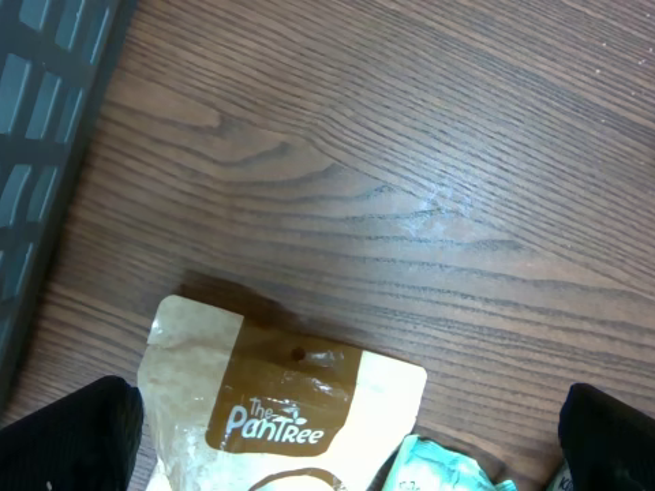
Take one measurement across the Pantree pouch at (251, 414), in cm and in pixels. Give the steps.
Real size ≈ 14.3 cm
Edges: (138, 383), (390, 453)
Apparent size = √((390 − 138)² + (453 − 383)²) = 262 px
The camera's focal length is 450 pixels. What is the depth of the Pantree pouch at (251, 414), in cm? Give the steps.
Depth = focal length × real size ÷ apparent size = 450 × 14.3 ÷ 262 = 24.6 cm
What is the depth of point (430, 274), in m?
0.26
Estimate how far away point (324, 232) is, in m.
0.25
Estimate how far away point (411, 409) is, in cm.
25.7
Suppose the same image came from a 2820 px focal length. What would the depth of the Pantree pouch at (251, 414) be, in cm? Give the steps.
Depth = focal length × real size ÷ apparent size = 2820 × 14.3 ÷ 262 = 153.9 cm
